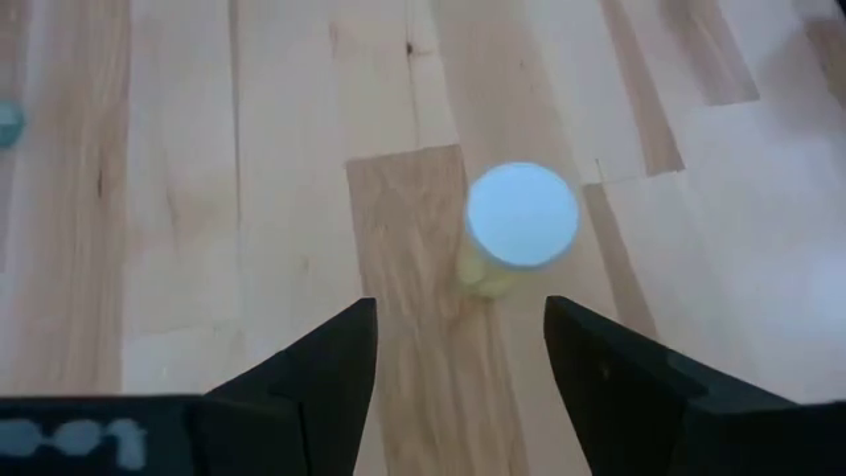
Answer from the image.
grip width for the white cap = 2.7 centimeters
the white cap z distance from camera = 10.2 centimeters
